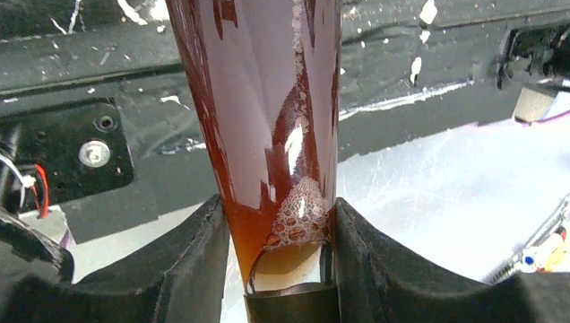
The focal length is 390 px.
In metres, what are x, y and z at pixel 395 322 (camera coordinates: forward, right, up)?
(0.062, 0.018, -0.026)

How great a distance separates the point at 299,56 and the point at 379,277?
0.064 meters

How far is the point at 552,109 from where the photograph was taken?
0.534 metres

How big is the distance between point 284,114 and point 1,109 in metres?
0.227

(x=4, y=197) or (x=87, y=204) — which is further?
(x=87, y=204)

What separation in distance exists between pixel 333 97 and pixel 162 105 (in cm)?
19.8

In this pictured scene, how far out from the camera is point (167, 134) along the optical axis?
11.80 inches

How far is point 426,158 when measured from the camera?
1.501ft

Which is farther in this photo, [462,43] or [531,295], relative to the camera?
[462,43]

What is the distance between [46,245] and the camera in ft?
0.599

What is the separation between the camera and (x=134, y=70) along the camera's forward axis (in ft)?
0.892

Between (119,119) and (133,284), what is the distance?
0.238 m

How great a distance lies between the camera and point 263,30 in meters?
0.106

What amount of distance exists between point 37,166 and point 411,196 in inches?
15.57

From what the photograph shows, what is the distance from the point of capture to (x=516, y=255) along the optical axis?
28.48 inches

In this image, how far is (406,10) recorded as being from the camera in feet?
1.144

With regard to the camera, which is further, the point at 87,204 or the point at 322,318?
the point at 87,204

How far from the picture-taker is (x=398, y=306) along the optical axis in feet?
0.199

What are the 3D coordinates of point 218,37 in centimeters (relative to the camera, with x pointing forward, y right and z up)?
(10.9, -1.9, 3.5)

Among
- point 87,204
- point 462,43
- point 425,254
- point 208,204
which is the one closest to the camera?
point 208,204

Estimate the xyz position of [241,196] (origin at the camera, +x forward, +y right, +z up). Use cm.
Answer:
(12.0, -1.3, -1.1)

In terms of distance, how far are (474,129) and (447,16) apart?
0.535 ft

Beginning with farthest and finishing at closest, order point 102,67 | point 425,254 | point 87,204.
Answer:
1. point 425,254
2. point 87,204
3. point 102,67
